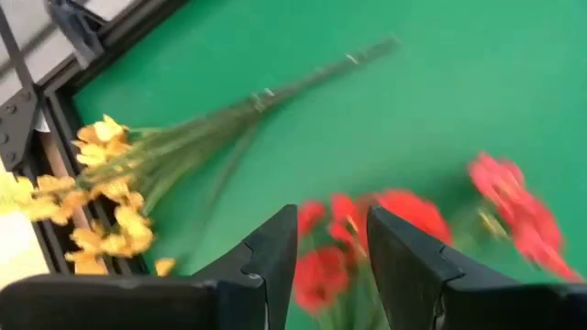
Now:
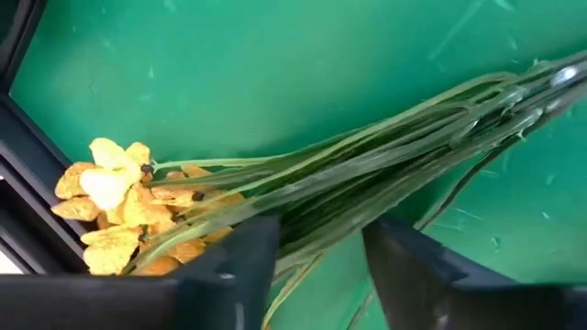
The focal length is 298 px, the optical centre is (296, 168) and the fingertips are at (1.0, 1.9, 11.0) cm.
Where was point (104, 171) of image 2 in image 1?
[106, 124]
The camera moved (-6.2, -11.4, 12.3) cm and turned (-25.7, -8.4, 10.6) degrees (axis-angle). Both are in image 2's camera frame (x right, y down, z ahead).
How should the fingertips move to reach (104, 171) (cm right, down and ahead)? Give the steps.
In image 1: (106, 124)
Lens distortion: small
Corrected for the turn = (106, 124) rotated by (25.7, 8.4, -10.6) degrees = (122, 16)
Disparity in y = 16 - 171 = -155 px
Pixels from centre = 16 - 168 = -152 px
Depth = (focal length * move down - pixels from centre * move ahead) / disparity = (298 * (-11.4) - (-152) * 12.3) / (-155) = (-3397.2 - (-1869.6)) / (-155) = -1527.6 / (-155) = 9.9 cm
Right of the camera = (x - centre x) * depth / focal length = (104 - 296) * 9.9 / 298 = -6.4 cm
Down from the camera = (y - centre y) * depth / focal length = (171 - 168) * 9.9 / 298 = 0.1 cm
Offset = (right, down, depth) - fingertips = (-6.4, 0.1, 9.9) - (1.0, 1.9, 11.0) = (-7.4, -1.8, -1.1) cm
Would the fingertips close on that exact spot? no
